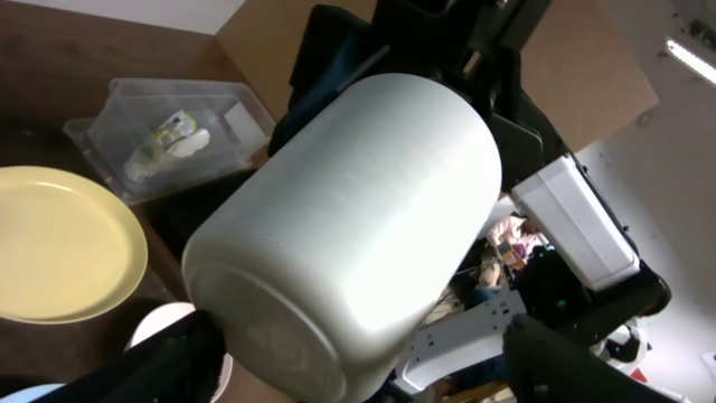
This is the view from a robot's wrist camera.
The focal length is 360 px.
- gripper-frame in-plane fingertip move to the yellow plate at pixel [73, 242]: 32 centimetres to the left / 15 centimetres down
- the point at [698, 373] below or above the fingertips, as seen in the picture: below
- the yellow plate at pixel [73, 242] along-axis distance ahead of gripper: 27 centimetres
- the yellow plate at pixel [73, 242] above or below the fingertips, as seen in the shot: above
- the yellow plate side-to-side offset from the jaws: 32 centimetres to the left
